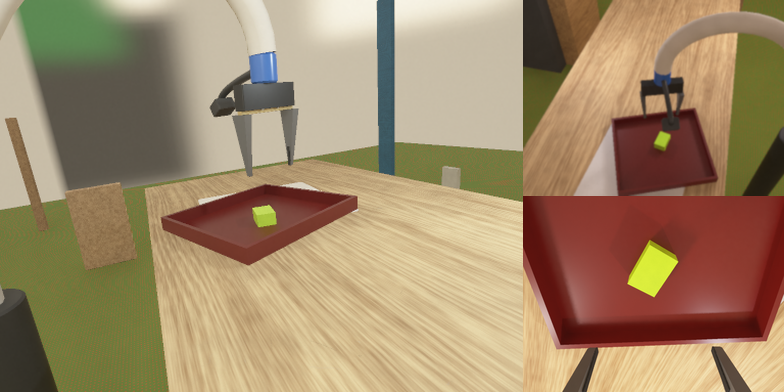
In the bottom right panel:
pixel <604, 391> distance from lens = 346 mm
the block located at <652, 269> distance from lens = 198 mm
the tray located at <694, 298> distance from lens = 245 mm
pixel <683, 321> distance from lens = 264 mm
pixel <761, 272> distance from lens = 229 mm
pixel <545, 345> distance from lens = 285 mm
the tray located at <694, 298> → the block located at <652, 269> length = 81 mm
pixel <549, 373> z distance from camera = 317 mm
